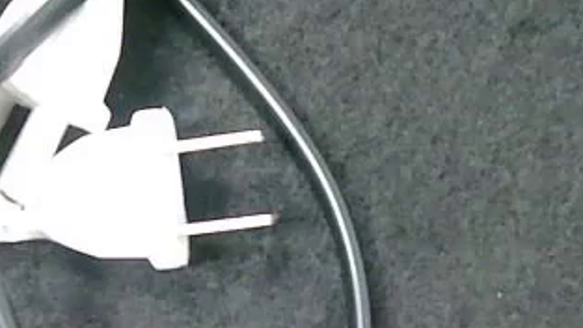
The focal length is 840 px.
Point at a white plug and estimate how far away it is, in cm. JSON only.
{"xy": [108, 196], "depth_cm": 12.6}
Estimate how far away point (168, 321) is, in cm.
13.5
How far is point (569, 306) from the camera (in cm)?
13.5
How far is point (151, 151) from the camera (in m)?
0.126
